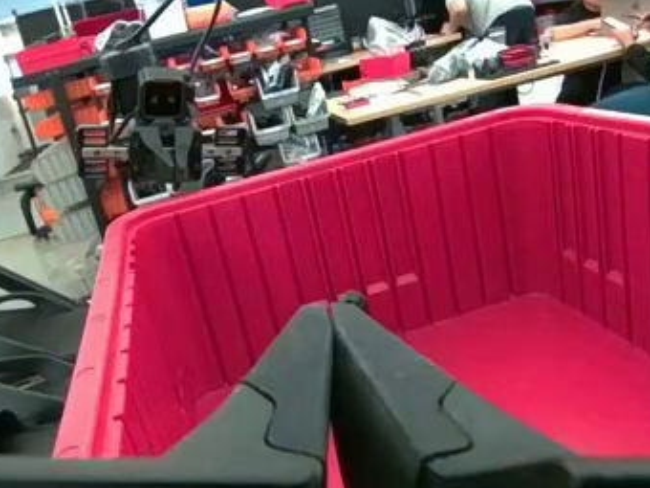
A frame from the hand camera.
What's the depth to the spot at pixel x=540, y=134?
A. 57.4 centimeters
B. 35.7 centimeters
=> A
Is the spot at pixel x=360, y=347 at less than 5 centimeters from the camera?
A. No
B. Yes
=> A
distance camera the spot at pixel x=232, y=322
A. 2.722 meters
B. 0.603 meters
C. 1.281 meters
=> B
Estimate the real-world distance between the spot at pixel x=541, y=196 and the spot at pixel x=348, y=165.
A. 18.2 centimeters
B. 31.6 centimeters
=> A
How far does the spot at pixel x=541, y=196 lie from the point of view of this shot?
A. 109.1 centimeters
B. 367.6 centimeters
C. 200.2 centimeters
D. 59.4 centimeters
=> D
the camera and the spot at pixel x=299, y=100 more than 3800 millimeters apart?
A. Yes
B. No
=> B
